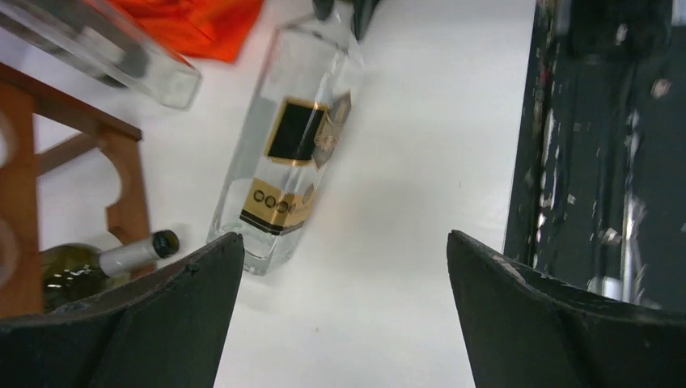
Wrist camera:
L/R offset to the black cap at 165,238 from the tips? Left by 6.9 inches.
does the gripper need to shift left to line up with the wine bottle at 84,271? Yes.
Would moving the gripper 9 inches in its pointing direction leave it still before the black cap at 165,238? No.
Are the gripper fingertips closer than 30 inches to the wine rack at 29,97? Yes.
